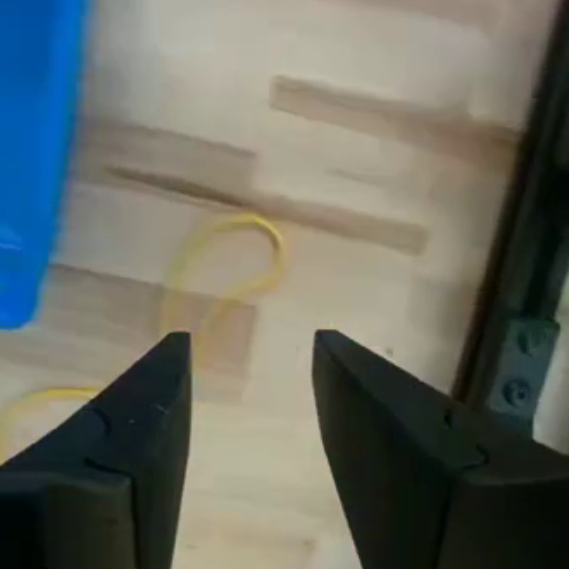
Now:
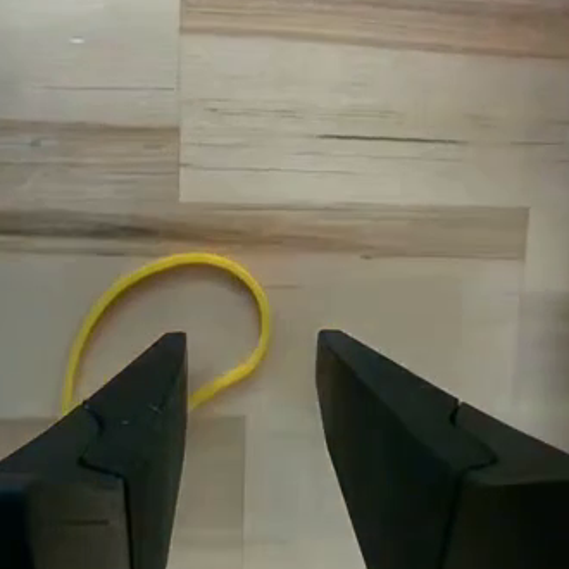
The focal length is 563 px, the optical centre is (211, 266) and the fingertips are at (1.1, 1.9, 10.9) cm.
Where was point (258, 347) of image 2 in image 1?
[274, 272]
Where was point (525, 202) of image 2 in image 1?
[427, 226]
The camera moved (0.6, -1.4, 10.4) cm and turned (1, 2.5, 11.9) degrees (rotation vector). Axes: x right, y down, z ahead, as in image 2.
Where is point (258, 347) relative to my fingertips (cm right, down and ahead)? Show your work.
Match in image 1: (274, 272)
Lens distortion: small
Without the rotation = (274, 272) rotated by (-1, -2.5, -11.9) degrees = (250, 271)
Disparity in y = 271 - 347 = -76 px
Pixels from centre = 271 - 266 = 5 px
Depth = (focal length * move down - pixels from centre * move ahead) / disparity = (563 * (-1.4) - 5 * 10.4) / (-76) = (-788.2 - 52) / (-76) = -840.2 / (-76) = 11.1 cm
Right of the camera = (x - centre x) * depth / focal length = (258 - 211) * 11.1 / 563 = 0.9 cm
Down from the camera = (y - centre y) * depth / focal length = (347 - 266) * 11.1 / 563 = 1.6 cm
Offset = (right, down, depth) - fingertips = (0.9, 1.6, 11.1) - (1.1, 1.9, 10.9) = (-0.2, -0.3, 0.2) cm
Is that point where the fingertips would close? yes
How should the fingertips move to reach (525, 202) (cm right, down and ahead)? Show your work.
Match in image 1: (427, 226)
Lens distortion: small
Without the rotation = (427, 226) rotated by (-1, -2.5, -11.9) degrees = (388, 196)
Disparity in x = 388 - 525 = -137 px
Pixels from centre = 388 - 211 = 177 px
Depth = (focal length * move right - pixels from centre * move ahead) / disparity = (563 * 0.6 - 177 * 10.4) / (-137) = (337.8 - 1840.8) / (-137) = -1503 / (-137) = 11.0 cm
Right of the camera = (x - centre x) * depth / focal length = (525 - 211) * 11.0 / 563 = 6.1 cm
Down from the camera = (y - centre y) * depth / focal length = (202 - 266) * 11.0 / 563 = -1.3 cm
Offset = (right, down, depth) - fingertips = (6.1, -1.3, 11.0) - (1.1, 1.9, 10.9) = (5.0, -3.2, 0.1) cm
Is that point where the fingertips would close? no
